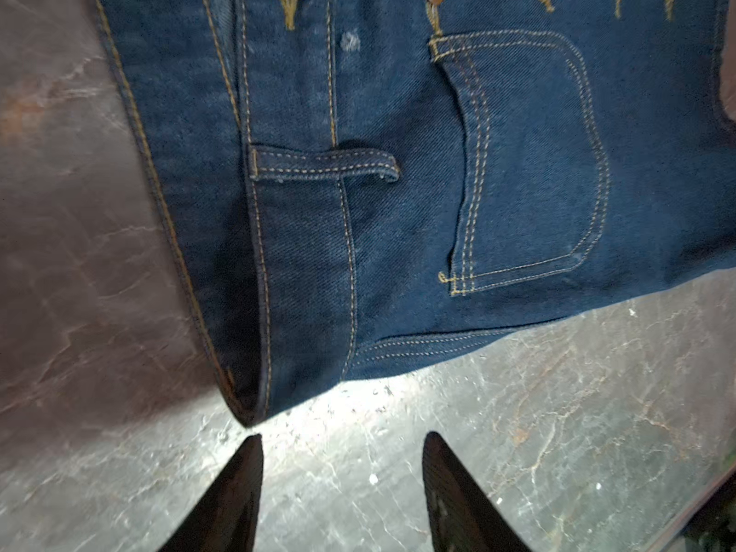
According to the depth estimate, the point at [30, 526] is 0.104m from the camera.
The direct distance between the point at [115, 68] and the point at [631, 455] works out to 0.401m.
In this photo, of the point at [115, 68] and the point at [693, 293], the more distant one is the point at [693, 293].
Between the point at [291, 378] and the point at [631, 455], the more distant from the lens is the point at [631, 455].
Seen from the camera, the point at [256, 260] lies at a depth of 0.116m.
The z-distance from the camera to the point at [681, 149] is 0.249m.
